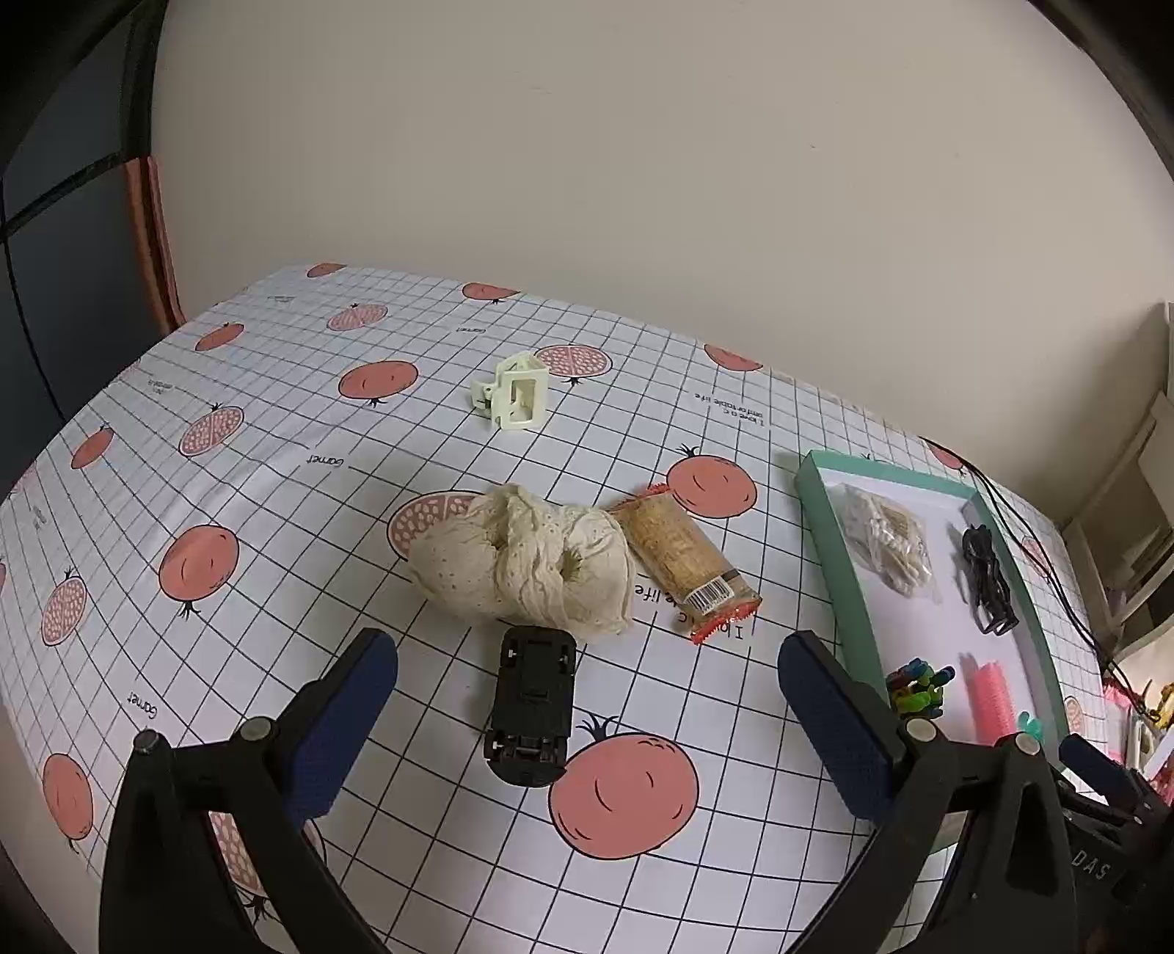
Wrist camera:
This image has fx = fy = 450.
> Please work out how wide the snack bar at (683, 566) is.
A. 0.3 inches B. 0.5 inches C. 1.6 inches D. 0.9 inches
C
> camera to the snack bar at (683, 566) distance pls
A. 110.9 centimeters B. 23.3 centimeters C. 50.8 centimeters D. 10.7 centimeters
B
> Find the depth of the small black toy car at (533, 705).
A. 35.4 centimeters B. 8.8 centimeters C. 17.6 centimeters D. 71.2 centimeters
C
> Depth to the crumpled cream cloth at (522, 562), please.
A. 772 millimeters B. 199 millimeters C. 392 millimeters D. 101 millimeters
B
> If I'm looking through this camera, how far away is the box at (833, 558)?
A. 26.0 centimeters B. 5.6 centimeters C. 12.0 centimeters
A
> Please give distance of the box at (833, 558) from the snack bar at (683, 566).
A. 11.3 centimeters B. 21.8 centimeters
A
